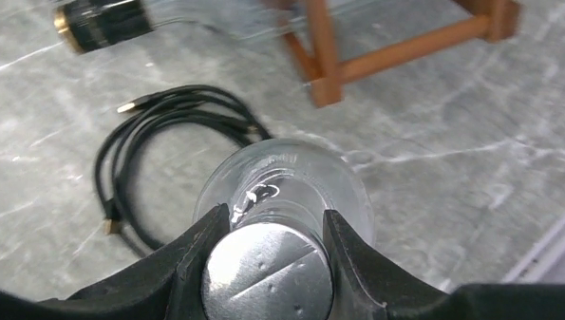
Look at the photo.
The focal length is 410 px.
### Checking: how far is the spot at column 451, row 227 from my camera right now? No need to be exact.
396 mm

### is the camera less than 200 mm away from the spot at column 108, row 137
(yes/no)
No

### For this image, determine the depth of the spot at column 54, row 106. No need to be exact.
383 mm

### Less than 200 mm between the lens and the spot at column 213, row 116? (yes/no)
No

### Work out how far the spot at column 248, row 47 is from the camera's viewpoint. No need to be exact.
392 mm

